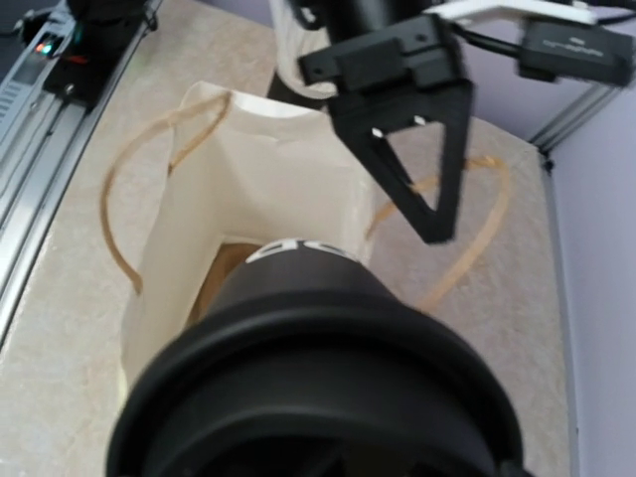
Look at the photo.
**Depth estimate for point 368,318, please. Give it in centimeters.**
Seen from the camera, point 368,318 lies at a depth of 8.9 centimeters.

**I want to know how far point 570,84 is from the camera. Give it in centimeters.**
Relative to the camera, point 570,84 sits at a depth of 83.1 centimeters.

**Point 312,67 is further than point 267,386 by how much (centimeters)?**
The range offset of point 312,67 beyond point 267,386 is 11.7 centimeters.

**Camera distance of point 461,305 (centimeters)?**
In this image, the depth of point 461,305 is roughly 65.9 centimeters.

**How far into the scene is point 625,276, counting from the camera (centimeters)?**
Point 625,276 has a depth from the camera of 67.4 centimeters.

